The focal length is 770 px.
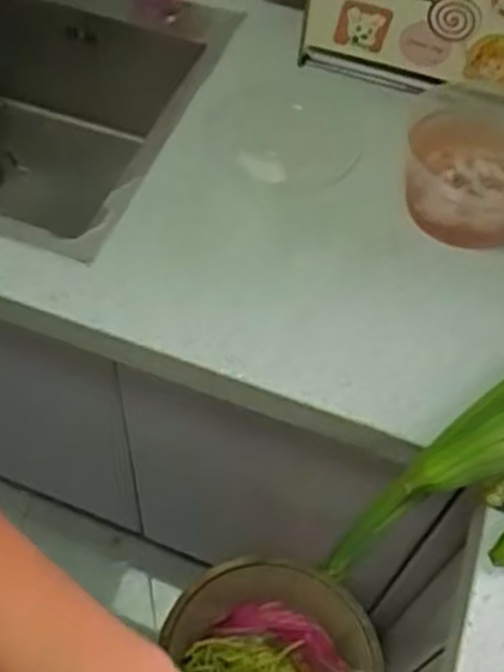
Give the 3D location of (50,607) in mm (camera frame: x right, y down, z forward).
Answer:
(-84, 113, 320)

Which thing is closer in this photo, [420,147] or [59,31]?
[420,147]

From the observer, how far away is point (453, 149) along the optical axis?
79.0cm

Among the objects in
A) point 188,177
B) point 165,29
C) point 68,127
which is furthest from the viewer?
point 68,127

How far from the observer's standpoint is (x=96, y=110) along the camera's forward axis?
1.107 metres

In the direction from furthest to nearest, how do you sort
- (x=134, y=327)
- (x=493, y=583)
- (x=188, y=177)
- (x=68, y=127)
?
(x=68, y=127) > (x=188, y=177) > (x=134, y=327) > (x=493, y=583)

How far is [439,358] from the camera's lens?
73.0 centimetres

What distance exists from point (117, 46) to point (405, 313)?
0.543 m

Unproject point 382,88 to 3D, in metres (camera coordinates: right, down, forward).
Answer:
(0.150, -0.288, 0.906)

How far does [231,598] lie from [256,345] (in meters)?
0.543

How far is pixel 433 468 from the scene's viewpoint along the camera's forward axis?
23.51 inches

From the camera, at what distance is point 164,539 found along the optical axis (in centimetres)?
126.9

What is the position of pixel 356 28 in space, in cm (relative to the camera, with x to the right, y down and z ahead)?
(11.7, -34.9, 88.1)

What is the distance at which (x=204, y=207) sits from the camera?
81.7cm

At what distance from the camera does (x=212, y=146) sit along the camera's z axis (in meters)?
0.865

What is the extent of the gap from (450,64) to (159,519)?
78.7cm

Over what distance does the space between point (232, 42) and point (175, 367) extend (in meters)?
0.484

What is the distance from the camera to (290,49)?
0.946 m

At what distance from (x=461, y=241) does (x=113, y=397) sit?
1.405 feet

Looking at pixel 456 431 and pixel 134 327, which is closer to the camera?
pixel 456 431

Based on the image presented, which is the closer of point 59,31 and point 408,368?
point 408,368

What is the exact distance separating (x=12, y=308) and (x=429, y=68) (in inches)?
20.74

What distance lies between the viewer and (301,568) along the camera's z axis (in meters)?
1.097
